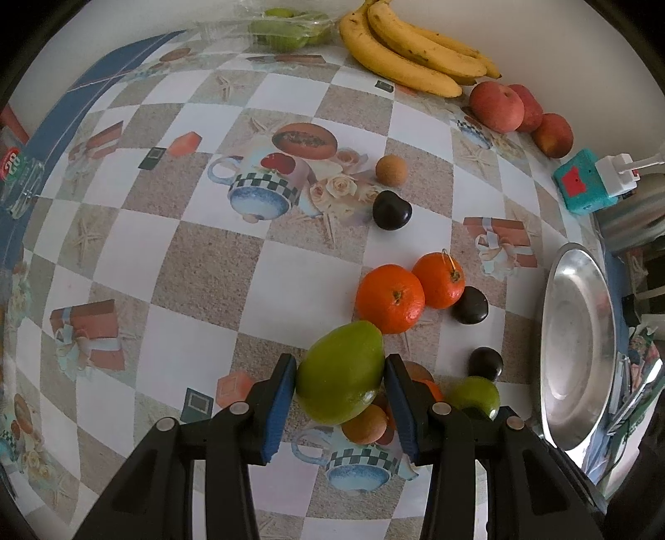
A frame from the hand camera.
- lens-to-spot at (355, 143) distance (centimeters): 18.8
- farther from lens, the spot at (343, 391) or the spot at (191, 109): spot at (191, 109)
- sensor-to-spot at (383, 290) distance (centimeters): 13.6
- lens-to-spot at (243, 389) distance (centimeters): 14.2
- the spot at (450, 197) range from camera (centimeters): 19.5
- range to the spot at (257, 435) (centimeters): 6.8
